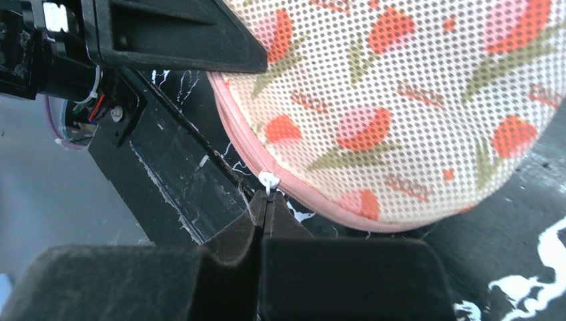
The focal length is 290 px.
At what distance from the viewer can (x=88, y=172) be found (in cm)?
37.5

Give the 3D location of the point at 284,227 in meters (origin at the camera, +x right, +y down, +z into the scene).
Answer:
(0.000, 0.021, 0.093)

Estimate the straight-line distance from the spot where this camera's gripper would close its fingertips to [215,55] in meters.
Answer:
0.079

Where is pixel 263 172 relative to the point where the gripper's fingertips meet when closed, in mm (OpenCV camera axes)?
(-2, -13, -10)

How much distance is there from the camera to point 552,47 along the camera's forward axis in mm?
112

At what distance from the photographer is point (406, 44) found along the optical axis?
0.127 m

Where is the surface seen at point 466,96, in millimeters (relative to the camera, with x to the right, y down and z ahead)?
(78, -28, 121)

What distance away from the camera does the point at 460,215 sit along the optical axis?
0.175m

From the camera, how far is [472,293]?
6.72 inches

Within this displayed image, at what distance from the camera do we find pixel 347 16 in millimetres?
136

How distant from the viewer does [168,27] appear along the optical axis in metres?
0.141

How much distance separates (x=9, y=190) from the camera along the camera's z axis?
49.0 centimetres

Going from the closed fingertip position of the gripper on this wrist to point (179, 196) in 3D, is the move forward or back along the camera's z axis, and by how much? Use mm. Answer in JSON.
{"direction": "forward", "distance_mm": 144}

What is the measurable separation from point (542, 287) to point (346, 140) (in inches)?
5.46

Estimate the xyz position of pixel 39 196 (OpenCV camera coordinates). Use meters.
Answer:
(-0.372, 0.051, 0.437)

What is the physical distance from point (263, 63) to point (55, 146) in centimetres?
42.1

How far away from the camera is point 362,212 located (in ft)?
0.428

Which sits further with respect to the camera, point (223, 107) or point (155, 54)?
point (223, 107)

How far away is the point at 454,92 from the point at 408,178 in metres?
0.041

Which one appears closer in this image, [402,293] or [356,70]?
[402,293]

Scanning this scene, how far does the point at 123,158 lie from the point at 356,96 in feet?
1.000

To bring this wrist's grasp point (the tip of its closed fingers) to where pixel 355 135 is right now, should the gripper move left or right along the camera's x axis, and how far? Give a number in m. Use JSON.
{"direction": "right", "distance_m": 0.040}

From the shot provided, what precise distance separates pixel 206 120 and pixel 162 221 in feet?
0.381

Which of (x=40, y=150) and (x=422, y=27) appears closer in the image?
(x=422, y=27)

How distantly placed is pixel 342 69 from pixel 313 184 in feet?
0.182

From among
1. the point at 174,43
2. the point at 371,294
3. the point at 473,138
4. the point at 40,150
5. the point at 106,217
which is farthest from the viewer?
the point at 40,150

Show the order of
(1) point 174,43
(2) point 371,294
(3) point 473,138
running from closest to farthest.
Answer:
(2) point 371,294
(3) point 473,138
(1) point 174,43
